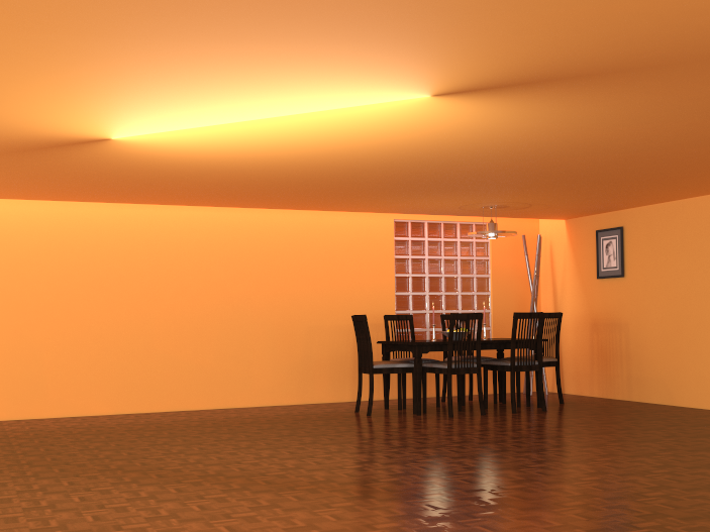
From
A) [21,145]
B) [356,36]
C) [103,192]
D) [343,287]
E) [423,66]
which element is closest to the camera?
[356,36]

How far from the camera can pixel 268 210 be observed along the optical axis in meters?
8.07

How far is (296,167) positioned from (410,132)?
1163 millimetres

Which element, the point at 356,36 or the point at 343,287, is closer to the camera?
the point at 356,36

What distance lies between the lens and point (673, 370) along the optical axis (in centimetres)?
751

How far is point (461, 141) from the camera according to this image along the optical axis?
4882mm

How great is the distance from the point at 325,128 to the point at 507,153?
1292 mm

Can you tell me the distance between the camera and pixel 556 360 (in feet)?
25.5

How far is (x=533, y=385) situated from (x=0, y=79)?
6.75m

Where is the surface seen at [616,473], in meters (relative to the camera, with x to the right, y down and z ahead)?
(1.26, 1.00, 4.28)

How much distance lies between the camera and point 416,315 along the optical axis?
863 centimetres

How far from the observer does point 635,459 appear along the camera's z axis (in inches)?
185

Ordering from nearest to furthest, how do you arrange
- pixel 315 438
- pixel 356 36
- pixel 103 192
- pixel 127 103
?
pixel 356 36
pixel 127 103
pixel 315 438
pixel 103 192

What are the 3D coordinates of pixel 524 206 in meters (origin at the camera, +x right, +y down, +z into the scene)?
(1.46, -0.51, 7.75)

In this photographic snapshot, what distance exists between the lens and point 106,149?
194 inches

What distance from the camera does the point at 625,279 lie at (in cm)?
806

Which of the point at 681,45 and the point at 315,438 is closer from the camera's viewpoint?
the point at 681,45

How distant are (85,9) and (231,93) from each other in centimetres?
107

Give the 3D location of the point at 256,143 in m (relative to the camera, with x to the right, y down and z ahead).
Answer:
(-0.53, -0.66, 4.84)

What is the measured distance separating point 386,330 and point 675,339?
2.43m

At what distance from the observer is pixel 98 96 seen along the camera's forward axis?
3781 millimetres

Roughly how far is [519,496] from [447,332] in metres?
3.69

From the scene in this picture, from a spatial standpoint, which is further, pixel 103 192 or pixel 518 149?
pixel 103 192
